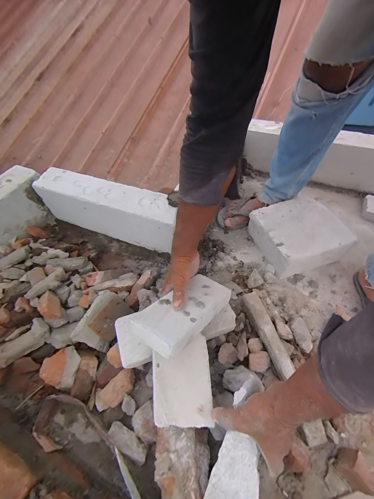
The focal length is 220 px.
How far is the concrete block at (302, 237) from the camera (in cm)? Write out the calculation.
Edges: (259, 251), (341, 221)
True size ≈ 26.0 cm
Size in the image = √((341 − 259)² + (251 − 221)²) = 87 px
Distance = focal length × true size ÷ size in the image = 220 × 26.0 ÷ 87 = 65.7 cm
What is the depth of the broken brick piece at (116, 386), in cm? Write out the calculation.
Edges: (101, 403), (133, 371)
True size ≈ 9.5 cm
Size in the image = √((133 − 101)² + (403 − 371)²) = 45 px
Distance = focal length × true size ÷ size in the image = 220 × 9.5 ÷ 45 = 46.4 cm
